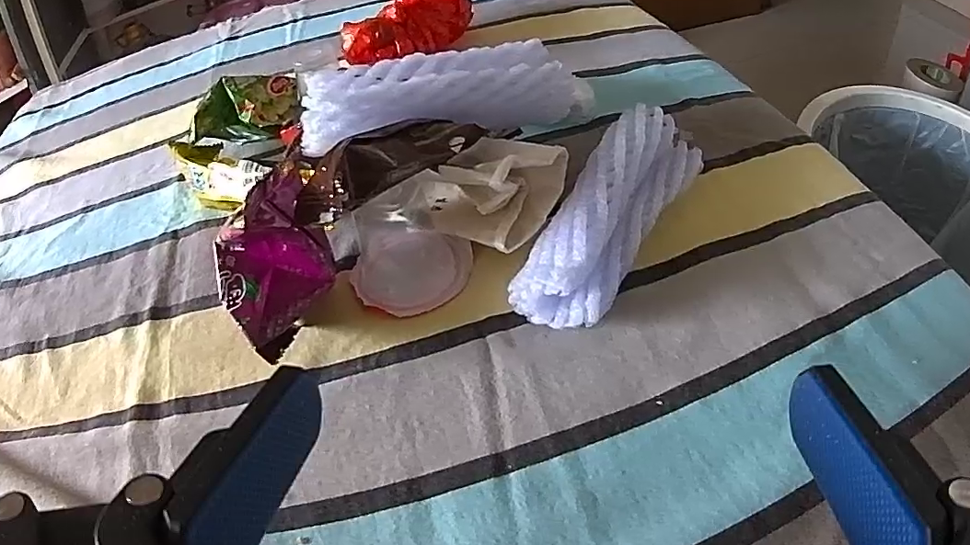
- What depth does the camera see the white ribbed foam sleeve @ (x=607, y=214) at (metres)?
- around 0.197m
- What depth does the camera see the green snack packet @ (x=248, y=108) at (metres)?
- around 0.270m
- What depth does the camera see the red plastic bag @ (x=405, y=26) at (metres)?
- around 0.307m
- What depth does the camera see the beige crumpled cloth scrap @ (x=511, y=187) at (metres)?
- around 0.201m
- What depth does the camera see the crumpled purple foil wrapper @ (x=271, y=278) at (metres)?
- around 0.180m
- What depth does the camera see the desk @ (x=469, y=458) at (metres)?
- around 0.160m
